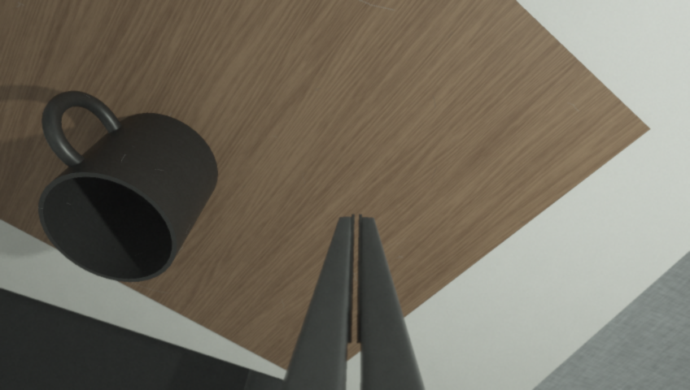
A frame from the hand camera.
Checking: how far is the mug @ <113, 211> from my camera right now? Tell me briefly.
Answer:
The camera is 35.1 cm from the mug @ <113, 211>.
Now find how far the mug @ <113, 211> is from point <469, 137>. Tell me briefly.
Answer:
The distance is about 26.5 cm.
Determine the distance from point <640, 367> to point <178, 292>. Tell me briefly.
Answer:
It's about 139.7 cm.
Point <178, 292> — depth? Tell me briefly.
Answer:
Approximately 43.7 cm.
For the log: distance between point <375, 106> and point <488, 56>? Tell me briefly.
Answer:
It comes to 7.9 cm.
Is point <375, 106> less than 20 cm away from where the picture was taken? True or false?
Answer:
false
